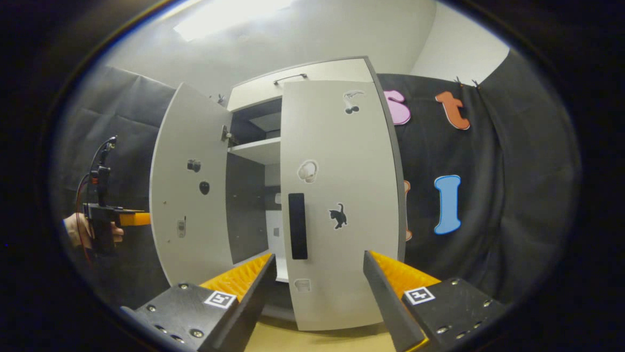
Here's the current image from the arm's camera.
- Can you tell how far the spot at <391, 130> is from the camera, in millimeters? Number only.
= 369
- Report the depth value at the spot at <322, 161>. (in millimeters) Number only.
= 362
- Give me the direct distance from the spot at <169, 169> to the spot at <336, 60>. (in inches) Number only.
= 24.2
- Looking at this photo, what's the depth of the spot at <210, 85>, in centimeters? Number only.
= 154.1
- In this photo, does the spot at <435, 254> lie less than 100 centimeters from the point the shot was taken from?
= Yes.
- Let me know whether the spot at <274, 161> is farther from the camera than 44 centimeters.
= Yes.
